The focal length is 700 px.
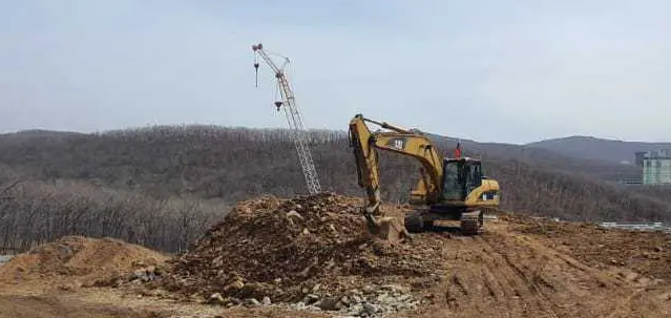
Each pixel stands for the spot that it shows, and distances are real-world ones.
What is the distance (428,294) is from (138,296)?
7.12 m

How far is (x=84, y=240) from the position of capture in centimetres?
2783

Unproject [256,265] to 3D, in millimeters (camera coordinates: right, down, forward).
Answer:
(-1779, 2457, 16434)

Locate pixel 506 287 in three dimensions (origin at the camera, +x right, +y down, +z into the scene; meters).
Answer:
(3.29, 2.46, 13.19)

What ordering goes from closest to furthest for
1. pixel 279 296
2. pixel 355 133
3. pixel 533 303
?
pixel 533 303, pixel 279 296, pixel 355 133

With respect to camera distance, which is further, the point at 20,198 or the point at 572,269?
the point at 20,198

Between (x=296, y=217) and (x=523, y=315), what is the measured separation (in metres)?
8.37

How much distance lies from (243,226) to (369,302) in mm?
7381

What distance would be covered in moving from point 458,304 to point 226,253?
24.7 feet

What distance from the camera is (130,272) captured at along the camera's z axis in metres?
19.4

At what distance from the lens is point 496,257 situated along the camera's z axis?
53.5 feet

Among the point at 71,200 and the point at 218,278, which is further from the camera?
the point at 71,200

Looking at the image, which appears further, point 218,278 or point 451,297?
point 218,278

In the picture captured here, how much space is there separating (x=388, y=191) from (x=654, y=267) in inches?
2321

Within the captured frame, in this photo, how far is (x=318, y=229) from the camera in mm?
17430

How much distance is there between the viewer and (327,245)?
16231 millimetres

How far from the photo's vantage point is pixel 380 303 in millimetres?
12388

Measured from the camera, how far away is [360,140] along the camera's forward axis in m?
17.6

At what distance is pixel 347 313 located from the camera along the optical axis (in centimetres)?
1213

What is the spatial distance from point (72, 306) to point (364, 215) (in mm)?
7002

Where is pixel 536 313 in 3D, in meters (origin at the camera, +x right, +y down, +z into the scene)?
(3.23, 2.48, 11.01)

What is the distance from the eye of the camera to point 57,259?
2635cm

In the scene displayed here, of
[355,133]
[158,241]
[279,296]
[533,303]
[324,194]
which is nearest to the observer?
[533,303]
